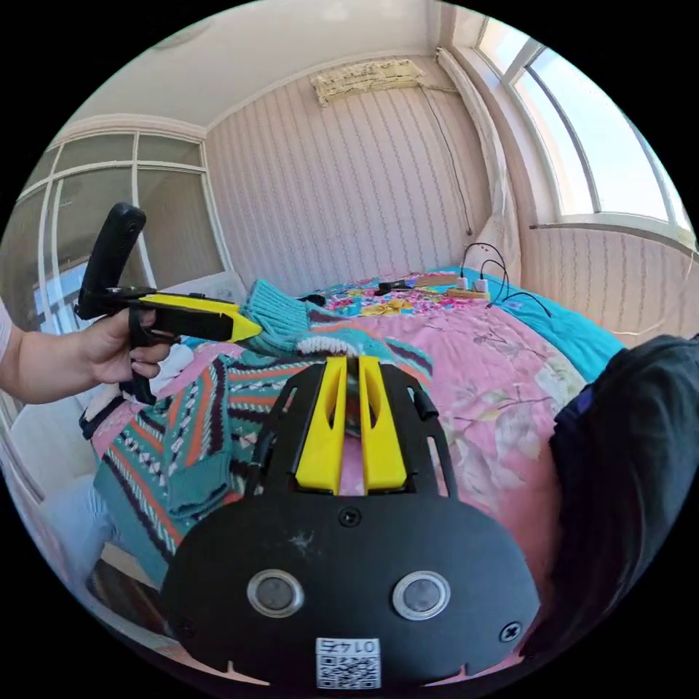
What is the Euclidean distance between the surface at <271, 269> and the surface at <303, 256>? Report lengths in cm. 39.2 cm
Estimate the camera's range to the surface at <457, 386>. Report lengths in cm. 33.4 cm
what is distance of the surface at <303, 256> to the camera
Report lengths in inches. 72.0 in
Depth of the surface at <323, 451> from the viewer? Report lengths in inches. 2.7 in
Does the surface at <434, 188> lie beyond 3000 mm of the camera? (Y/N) N
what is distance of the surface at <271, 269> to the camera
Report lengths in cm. 194.0 cm
